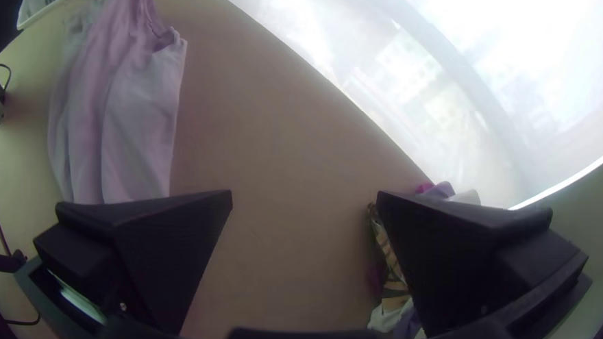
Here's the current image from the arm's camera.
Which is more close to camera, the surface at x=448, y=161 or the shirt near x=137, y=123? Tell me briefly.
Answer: Looks like the shirt near x=137, y=123.
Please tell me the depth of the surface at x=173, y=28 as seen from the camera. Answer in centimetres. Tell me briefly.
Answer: Around 38.0 cm.
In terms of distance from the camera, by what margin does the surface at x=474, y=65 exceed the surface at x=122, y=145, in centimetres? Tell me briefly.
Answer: Close to 18.5 cm.
